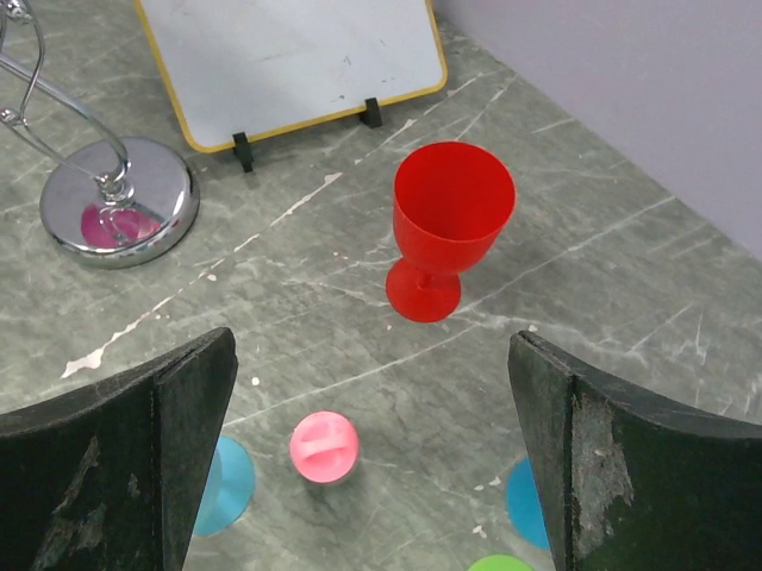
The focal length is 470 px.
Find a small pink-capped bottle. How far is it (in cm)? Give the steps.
Pixel: (324, 440)
Edge pixels: (324, 412), (324, 483)
Size in the image = 483 - 412 = 71 px
Actual size ≈ 4.2 cm
Depth = focal length · actual size / size in the image = 470 · 4.2 / 71 = 27.8 cm
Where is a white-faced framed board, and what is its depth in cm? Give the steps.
Pixel: (257, 68)
Edge pixels: (162, 76), (445, 76)
Size in the image = 445 - 162 = 283 px
Actual size ≈ 30.3 cm
Depth = focal length · actual size / size in the image = 470 · 30.3 / 283 = 50.3 cm
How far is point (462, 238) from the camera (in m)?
0.39
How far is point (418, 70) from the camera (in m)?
0.53
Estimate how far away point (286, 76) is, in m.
0.49
